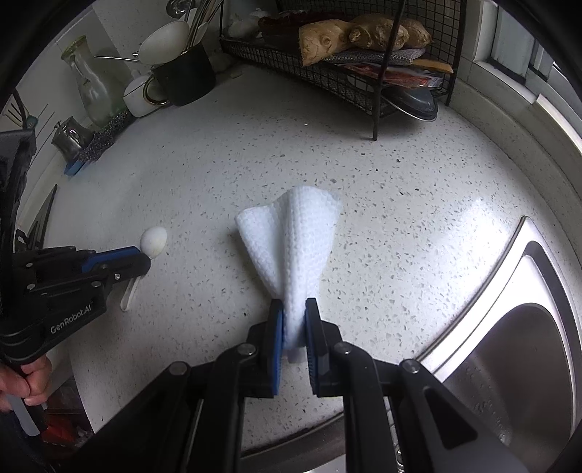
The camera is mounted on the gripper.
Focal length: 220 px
Query: Calculate the distance from the folded white paper towel at (291, 240) to the point at (375, 162).
Result: 4.2 in.
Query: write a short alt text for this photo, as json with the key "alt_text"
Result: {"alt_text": "a gripper holding a white cloth over a speckled kitchen counter beside a metal sink"}
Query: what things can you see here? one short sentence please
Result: a white cloth, a black gripper, a metal sink, a speckled counter, a wire rack, a glass bottle and a dark pot holding utensils.
Query: How much distance separates the camera from the folded white paper towel at (291, 240)?
Result: 5.1 in.
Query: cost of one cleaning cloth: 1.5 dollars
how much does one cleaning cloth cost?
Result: 1.5 dollars
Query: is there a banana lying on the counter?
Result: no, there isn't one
